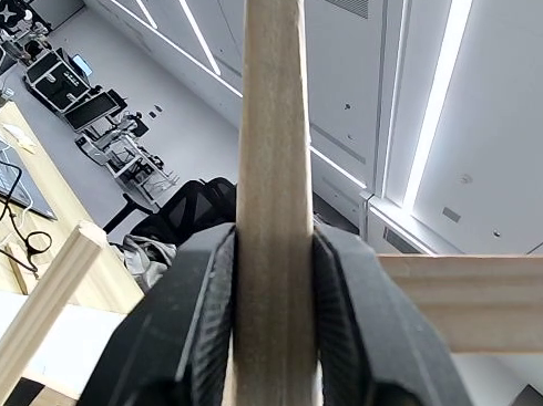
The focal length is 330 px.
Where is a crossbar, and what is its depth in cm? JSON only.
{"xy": [501, 298], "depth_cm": 11.4}
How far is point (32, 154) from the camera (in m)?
1.12
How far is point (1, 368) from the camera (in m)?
0.19
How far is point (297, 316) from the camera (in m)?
0.09
